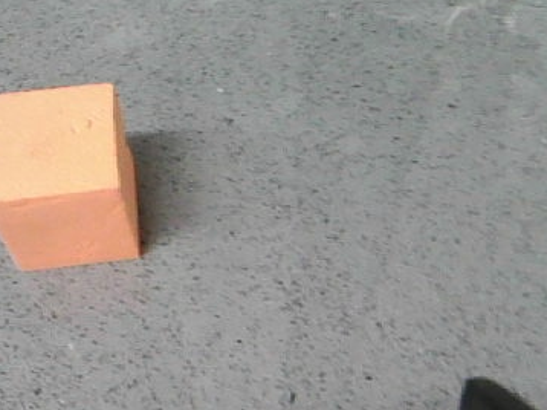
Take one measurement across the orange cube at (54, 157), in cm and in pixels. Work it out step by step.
True size ≈ 8.5 cm
Edges: (48, 89), (65, 265)
Size in the image = √((65 − 48)² + (265 − 89)²) = 177 px
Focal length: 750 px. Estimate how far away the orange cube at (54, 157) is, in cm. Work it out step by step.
Depth = focal length × true size ÷ size in the image = 750 × 8.5 ÷ 177 = 36.0 cm
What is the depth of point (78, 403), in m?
0.34
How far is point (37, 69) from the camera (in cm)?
44.3
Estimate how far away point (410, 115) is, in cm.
41.3
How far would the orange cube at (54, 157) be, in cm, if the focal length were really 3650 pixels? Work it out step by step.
Depth = focal length × true size ÷ size in the image = 3650 × 8.5 ÷ 177 = 175.3 cm
